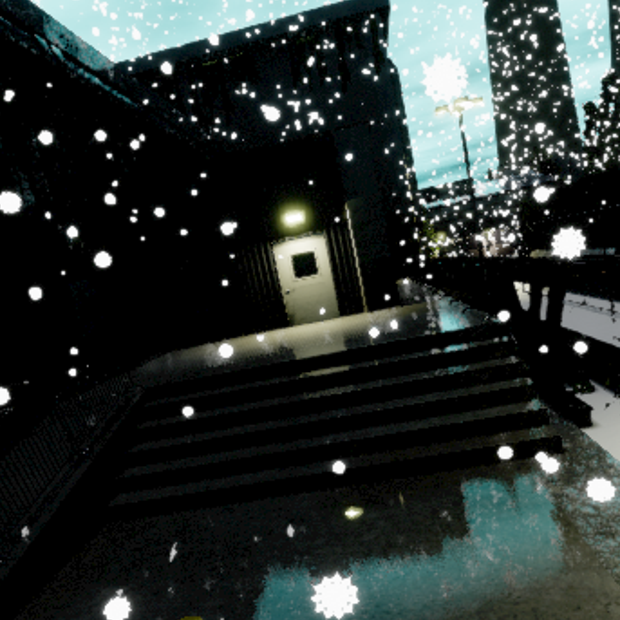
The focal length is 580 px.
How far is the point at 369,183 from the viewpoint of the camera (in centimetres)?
1615

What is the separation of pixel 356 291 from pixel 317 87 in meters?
19.3

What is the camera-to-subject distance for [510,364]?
890cm

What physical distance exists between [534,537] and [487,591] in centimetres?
101

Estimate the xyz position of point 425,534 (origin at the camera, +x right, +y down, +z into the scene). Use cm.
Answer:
(125, 241, 599)

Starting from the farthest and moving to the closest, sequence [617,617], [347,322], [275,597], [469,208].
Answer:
1. [469,208]
2. [347,322]
3. [275,597]
4. [617,617]

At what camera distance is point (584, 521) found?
561cm

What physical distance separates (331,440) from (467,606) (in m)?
4.01

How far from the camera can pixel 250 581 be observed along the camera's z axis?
5.73 meters

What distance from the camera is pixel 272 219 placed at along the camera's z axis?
16731 millimetres

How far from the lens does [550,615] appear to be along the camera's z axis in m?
4.30

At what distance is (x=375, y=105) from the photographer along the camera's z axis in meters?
32.0

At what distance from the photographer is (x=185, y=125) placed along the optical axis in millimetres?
26214

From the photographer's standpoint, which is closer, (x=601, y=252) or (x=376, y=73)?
(x=601, y=252)

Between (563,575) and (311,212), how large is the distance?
1299 cm

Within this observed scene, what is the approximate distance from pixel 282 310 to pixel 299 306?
1.59 feet

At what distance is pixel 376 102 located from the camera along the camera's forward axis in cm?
3146

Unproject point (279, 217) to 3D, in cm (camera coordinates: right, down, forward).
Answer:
(-86, -254, 1670)

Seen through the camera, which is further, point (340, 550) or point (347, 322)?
point (347, 322)

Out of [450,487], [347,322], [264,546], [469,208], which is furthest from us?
[469,208]

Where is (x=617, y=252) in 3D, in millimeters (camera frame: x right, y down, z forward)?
(9623, -1744, 18343)

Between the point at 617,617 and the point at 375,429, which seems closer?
the point at 617,617

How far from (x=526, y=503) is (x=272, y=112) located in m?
4.91
